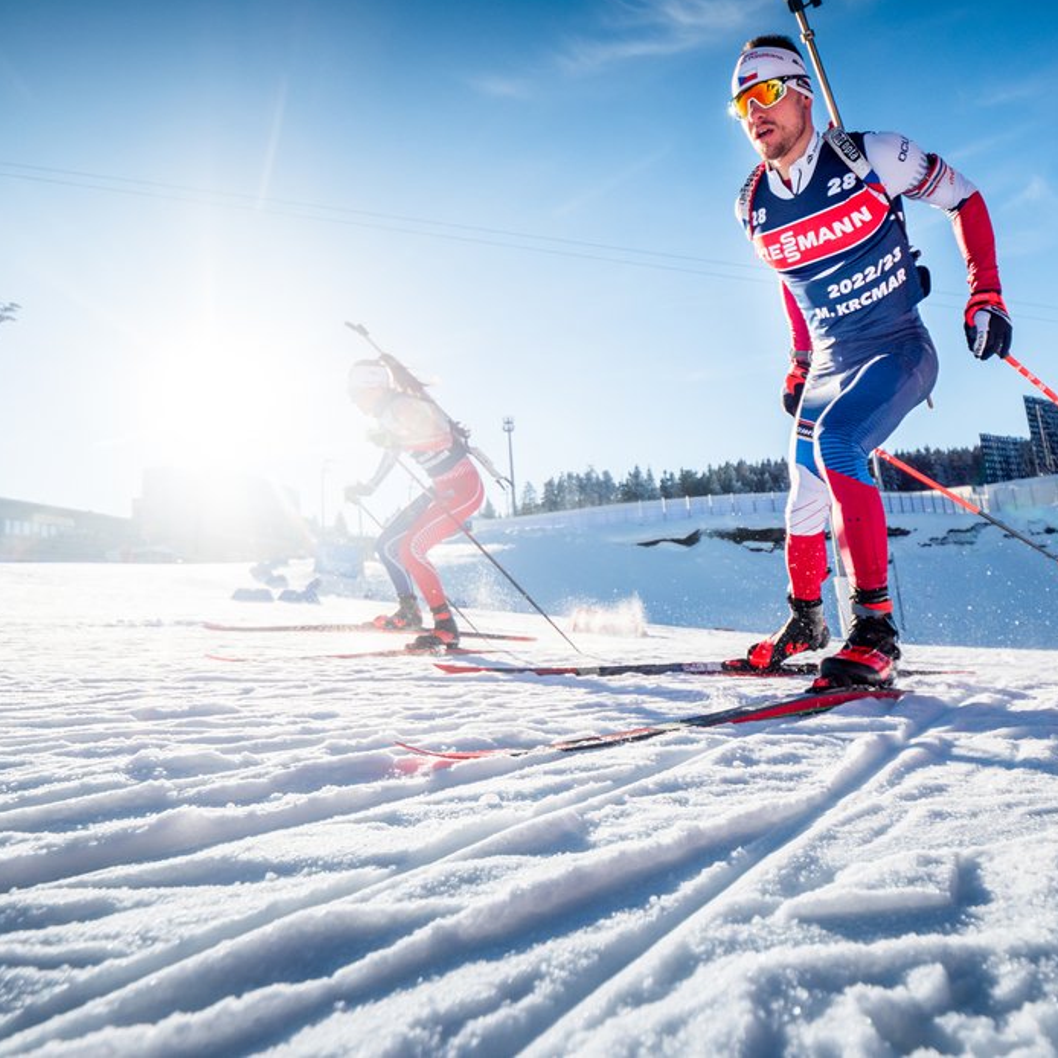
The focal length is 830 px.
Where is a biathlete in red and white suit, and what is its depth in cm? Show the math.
Location: (846, 334)
Edge pixels: (784, 37), (856, 680)
Span in the image = sqrt((856 - 784)^2 + (680 - 37)^2) = 647 px
Physical span ≈ 158.6 cm
Distance from the camera = focal length * physical span / span in the image = 830 * 158.6 / 647 = 203.5 cm
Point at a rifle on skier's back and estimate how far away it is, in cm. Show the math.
Location: (424, 394)
Edge pixels: (351, 320), (509, 488)
Span in the image = sqrt((509 - 351)^2 + (488 - 320)^2) = 231 px
Physical span ≈ 106.8 cm
Distance from the camera = focal length * physical span / span in the image = 830 * 106.8 / 231 = 383.7 cm
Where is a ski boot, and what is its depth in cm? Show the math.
Location: (865, 647)
Edge pixels: (834, 689), (888, 596)
Span in the image = sqrt((888 - 834)^2 + (689 - 596)^2) = 108 px
Physical span ≈ 23.0 cm
Distance from the camera = focal length * physical span / span in the image = 830 * 23.0 / 108 = 176.8 cm
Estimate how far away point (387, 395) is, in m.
3.734
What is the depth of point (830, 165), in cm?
206.1
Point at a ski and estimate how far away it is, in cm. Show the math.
Location: (665, 668)
Edge pixels: (435, 663), (973, 673)
Span in the image = sqrt((973 - 435)^2 + (673 - 663)^2) = 538 px
Physical span ≈ 141.1 cm
Distance from the camera = focal length * physical span / span in the image = 830 * 141.1 / 538 = 217.7 cm
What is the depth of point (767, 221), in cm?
213.9
